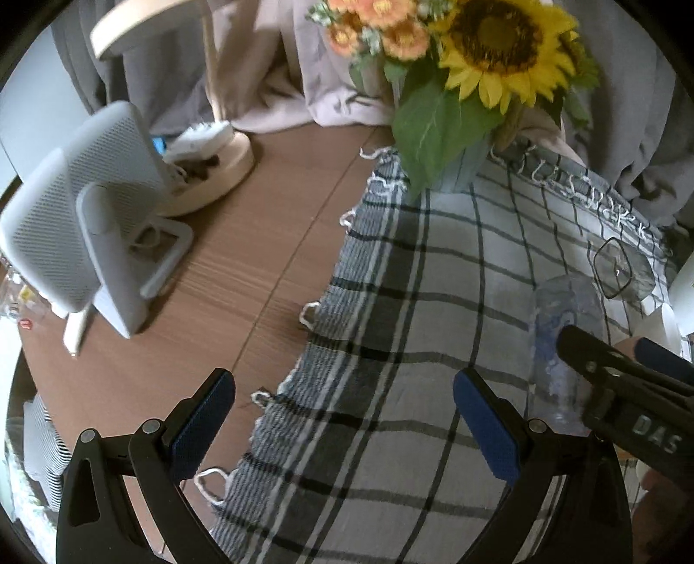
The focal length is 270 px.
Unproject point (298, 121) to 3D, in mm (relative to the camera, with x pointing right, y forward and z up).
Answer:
(-79, 383, 297)

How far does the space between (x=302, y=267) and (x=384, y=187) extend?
0.451 feet

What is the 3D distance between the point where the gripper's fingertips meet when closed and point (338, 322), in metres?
0.075

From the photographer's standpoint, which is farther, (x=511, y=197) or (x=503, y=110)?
(x=511, y=197)

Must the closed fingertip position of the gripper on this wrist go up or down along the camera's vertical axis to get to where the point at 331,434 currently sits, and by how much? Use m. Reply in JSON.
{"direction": "down", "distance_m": 0.060}

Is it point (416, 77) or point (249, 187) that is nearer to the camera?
point (416, 77)

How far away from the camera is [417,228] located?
25.2 centimetres

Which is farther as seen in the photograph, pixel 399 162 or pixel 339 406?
pixel 399 162

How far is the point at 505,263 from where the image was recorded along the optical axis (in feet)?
0.750

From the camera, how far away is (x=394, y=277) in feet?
0.728

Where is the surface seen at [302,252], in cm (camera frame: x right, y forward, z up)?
(-3.9, 24.6, 3.9)

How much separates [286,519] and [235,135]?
0.459 m

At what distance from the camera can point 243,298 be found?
0.224 meters

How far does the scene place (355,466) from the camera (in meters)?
0.151

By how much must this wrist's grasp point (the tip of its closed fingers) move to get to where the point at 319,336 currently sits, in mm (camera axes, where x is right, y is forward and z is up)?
(-19, 69, 3)

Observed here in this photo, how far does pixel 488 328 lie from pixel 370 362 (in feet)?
0.337

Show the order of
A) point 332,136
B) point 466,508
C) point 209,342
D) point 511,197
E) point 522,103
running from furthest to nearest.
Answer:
point 332,136 → point 511,197 → point 209,342 → point 466,508 → point 522,103

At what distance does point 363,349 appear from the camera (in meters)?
0.191

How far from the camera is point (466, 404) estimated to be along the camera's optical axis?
90mm

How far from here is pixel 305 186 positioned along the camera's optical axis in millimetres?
298

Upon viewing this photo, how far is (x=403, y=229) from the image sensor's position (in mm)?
251

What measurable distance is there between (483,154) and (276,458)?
338 millimetres

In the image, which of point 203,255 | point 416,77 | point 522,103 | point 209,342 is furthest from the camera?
point 203,255

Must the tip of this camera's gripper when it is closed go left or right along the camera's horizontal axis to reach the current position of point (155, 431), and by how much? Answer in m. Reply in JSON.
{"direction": "left", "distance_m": 0.058}

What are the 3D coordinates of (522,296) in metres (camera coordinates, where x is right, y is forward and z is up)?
(0.167, 0.209, -0.002)

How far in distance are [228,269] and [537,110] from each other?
1.494 ft

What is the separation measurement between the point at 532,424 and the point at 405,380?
0.120 meters
